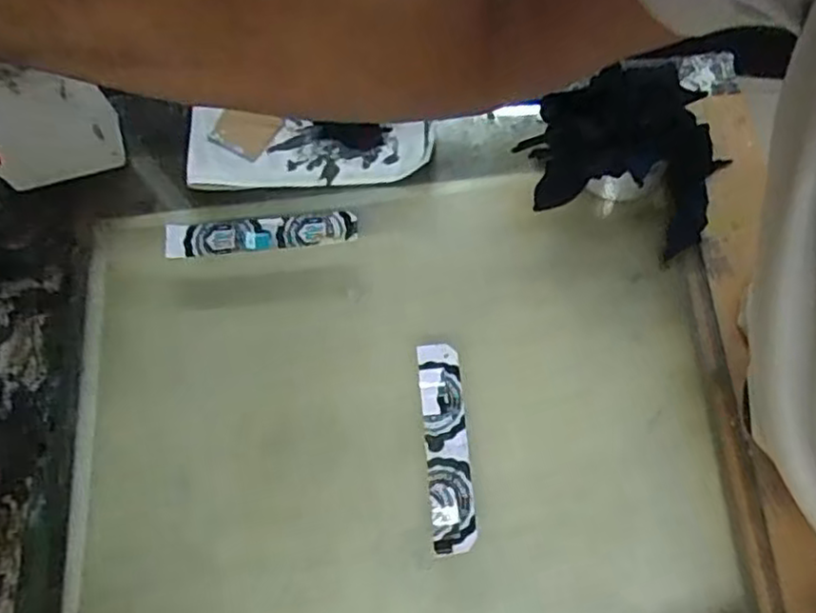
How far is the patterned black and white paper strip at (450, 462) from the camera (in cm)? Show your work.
Edge pixels: (438, 343), (457, 554)
True span: about 16.0 cm
Apparent span = sqrt((457 - 438)^2 + (554 - 343)^2) = 212 px
Focal length: about 680 px
Distance = focal length * true span / apparent span = 680 * 16.0 / 212 = 51.3 cm
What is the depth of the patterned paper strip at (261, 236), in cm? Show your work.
Edge pixels: (164, 241), (357, 226)
True span: about 16.3 cm
Apparent span = sqrt((357 - 164)^2 + (241 - 226)^2) = 194 px
Distance = focal length * true span / apparent span = 680 * 16.3 / 194 = 57.1 cm
